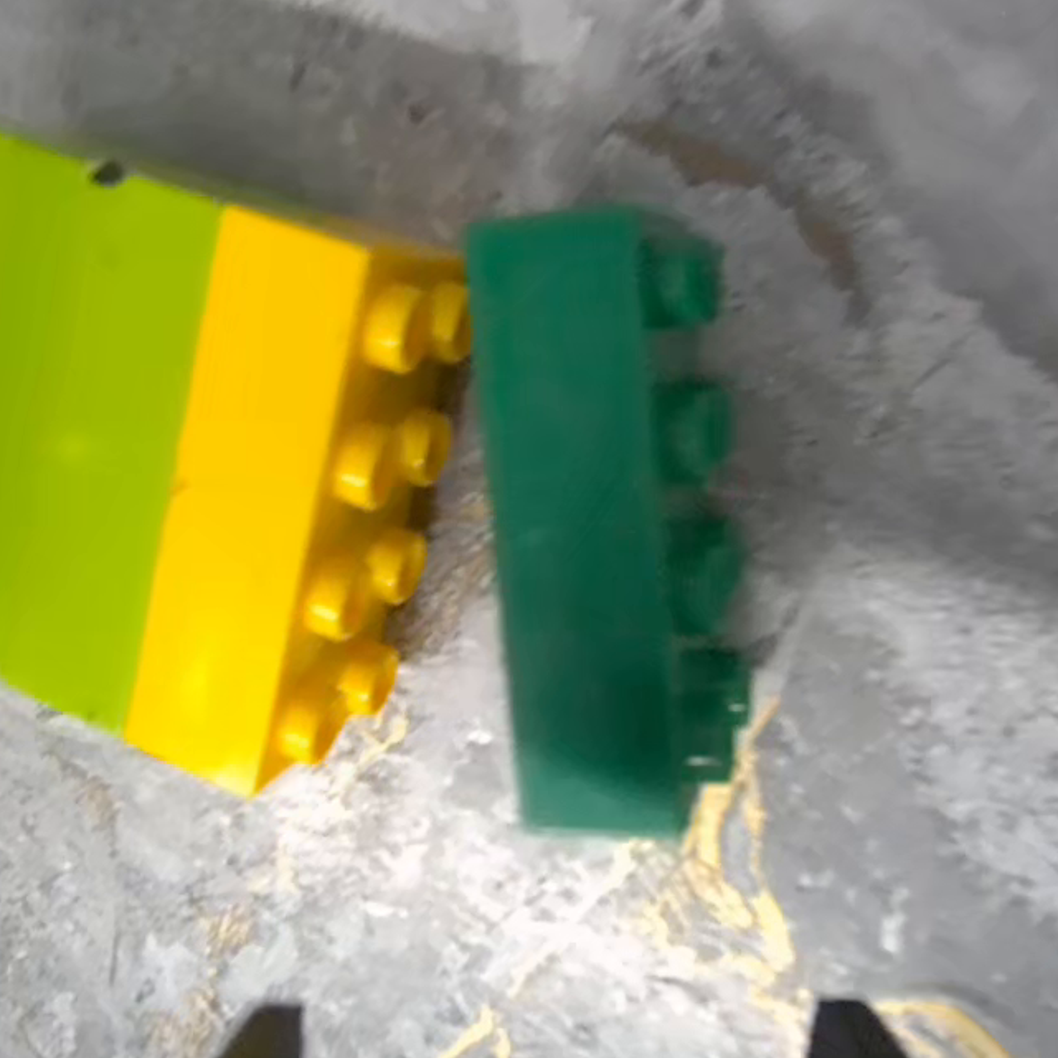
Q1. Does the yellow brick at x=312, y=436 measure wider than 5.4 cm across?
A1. nope

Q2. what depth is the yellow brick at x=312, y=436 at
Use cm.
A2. 12

